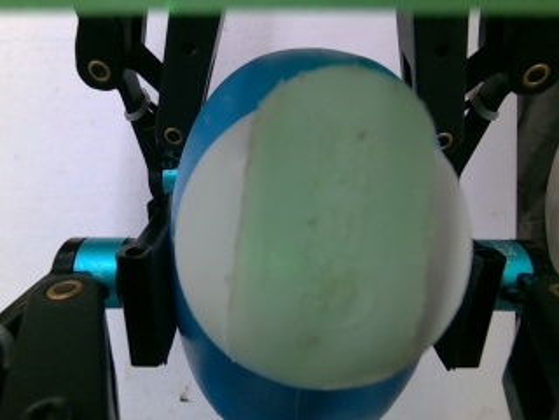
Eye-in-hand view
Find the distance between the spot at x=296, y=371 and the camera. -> 64 mm from the camera.
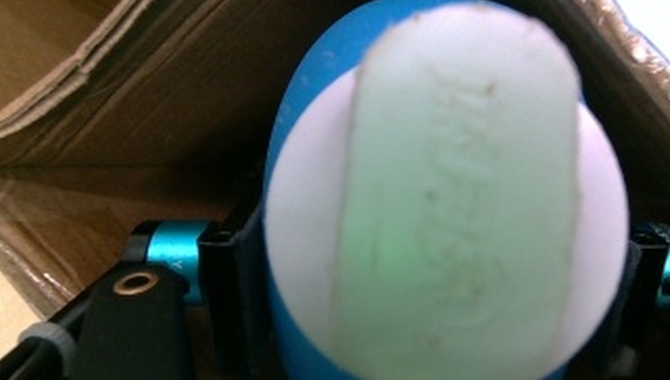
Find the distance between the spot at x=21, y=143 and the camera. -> 86 mm from the camera.
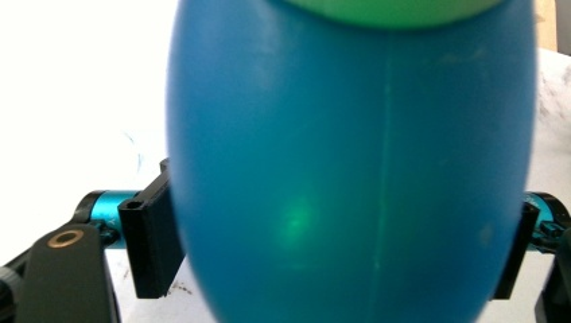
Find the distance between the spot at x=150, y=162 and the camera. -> 208 mm from the camera.
